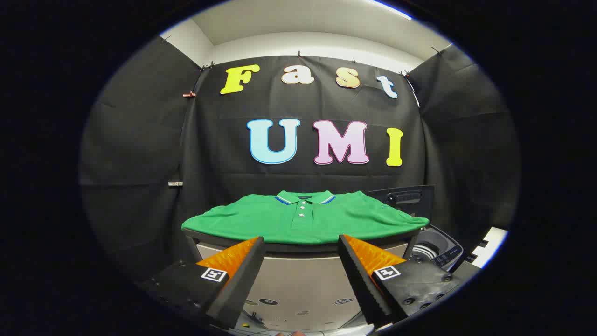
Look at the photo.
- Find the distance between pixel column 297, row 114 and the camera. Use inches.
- 36.4 in.
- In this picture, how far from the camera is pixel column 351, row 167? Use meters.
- 0.964 m.
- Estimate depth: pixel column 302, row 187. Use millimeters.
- 953 mm.
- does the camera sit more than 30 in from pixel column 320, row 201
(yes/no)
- No.
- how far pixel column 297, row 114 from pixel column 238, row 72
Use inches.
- 25.7 in.
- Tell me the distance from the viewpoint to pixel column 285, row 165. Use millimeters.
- 937 mm.
